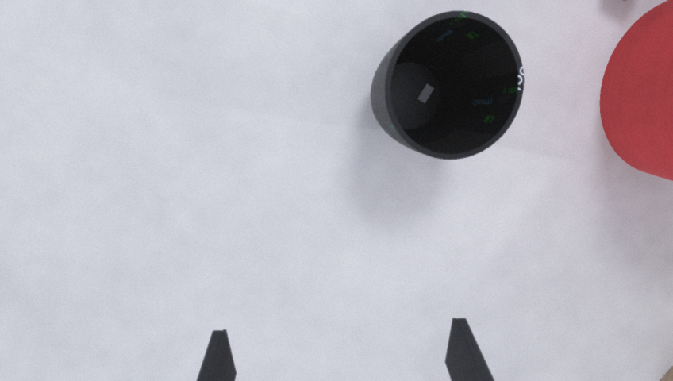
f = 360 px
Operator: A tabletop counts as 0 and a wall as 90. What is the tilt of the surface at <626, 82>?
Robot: about 85 degrees
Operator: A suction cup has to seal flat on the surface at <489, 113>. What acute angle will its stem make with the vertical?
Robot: about 88 degrees
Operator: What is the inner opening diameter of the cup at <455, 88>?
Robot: about 2.0 inches
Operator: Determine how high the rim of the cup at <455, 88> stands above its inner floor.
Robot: about 2.5 inches
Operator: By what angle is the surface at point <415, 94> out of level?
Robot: about 0 degrees
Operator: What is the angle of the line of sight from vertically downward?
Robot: about 13 degrees
